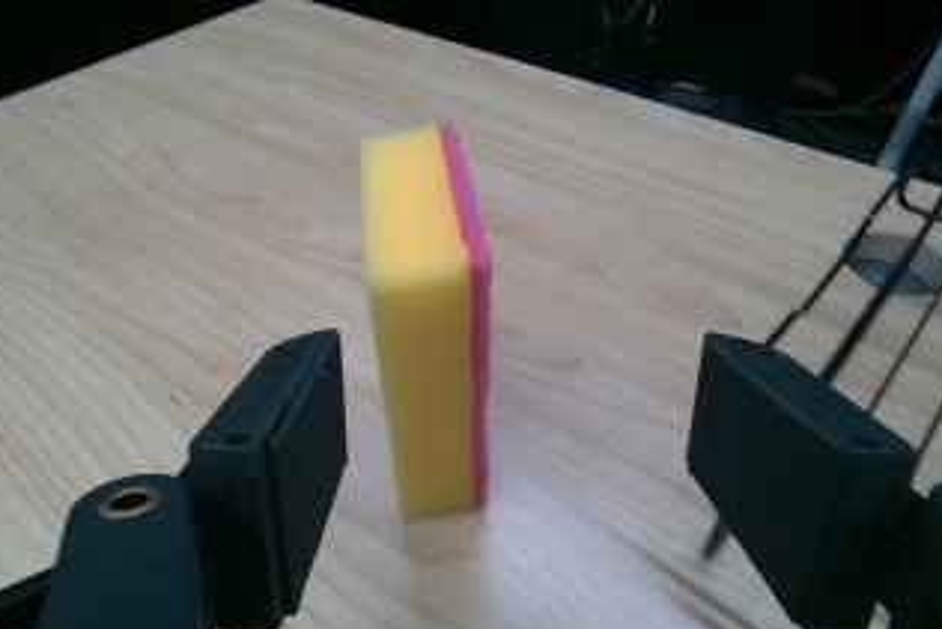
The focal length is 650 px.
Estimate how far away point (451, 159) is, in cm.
17.8
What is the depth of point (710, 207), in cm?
34.9
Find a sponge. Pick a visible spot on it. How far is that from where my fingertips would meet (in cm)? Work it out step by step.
Where the fingertips would meet: pixel (518, 395), depth ≈ 11.2 cm
Sponge: pixel (424, 326), depth ≈ 15.8 cm
Forward = object depth − fingertip depth = 15.8 − 11.2 = 4.6 cm
Right of the fingertips ≈ -1.9 cm
Down from the fingertips ≈ -1.4 cm
Total distance = √(forward² + right² + down²) = √(4.6² + (-1.9)² + (-1.4)²) = 5.2 cm
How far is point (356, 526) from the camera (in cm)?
22.4
